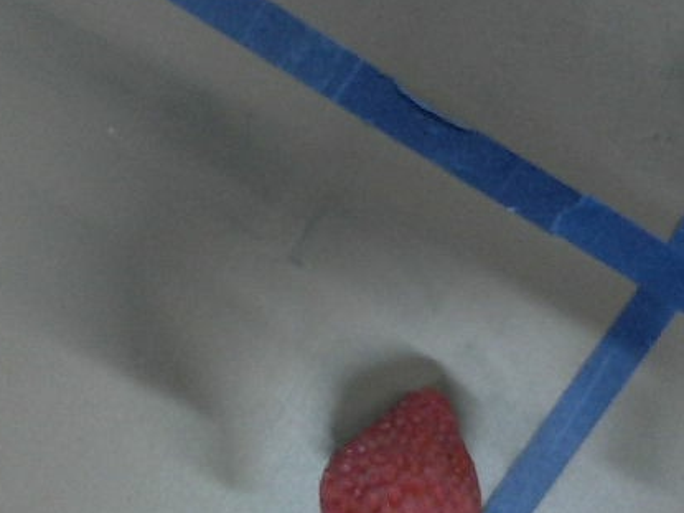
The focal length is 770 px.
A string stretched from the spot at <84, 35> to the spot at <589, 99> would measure 3.9 inches.
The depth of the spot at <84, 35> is 6.0 inches.
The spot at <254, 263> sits 6.3 inches from the camera.
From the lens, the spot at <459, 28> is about 5.9 inches away.
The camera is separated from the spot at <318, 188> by 6.2 inches.
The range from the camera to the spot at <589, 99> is 5.9 inches.
